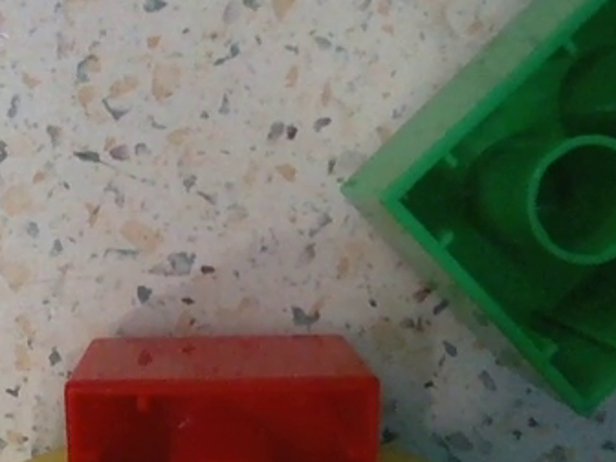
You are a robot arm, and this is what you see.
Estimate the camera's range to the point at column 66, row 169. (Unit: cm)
approx. 8.8 centimeters
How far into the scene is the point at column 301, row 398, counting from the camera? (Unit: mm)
approx. 78 millimeters
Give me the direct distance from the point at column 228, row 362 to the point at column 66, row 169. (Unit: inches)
approx. 1.3 inches
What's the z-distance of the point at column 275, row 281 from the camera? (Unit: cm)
approx. 9.4 centimeters
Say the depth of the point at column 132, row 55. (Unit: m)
approx. 0.088 meters
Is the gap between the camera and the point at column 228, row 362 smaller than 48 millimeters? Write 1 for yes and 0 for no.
0
